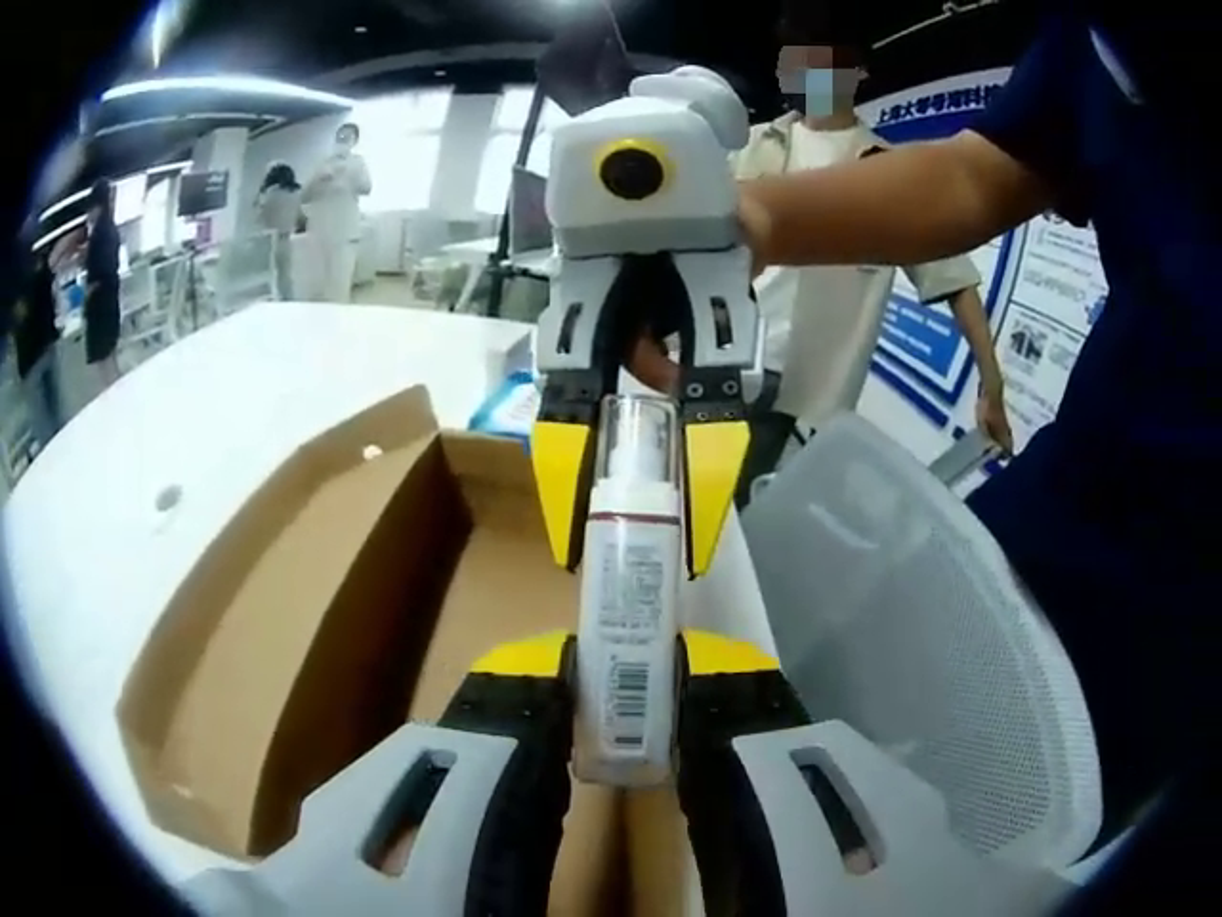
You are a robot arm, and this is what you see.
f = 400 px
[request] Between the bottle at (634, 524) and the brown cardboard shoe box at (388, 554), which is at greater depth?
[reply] the brown cardboard shoe box
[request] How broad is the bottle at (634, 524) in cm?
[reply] 2.6 cm
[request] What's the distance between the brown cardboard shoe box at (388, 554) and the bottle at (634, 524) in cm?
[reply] 16.7 cm
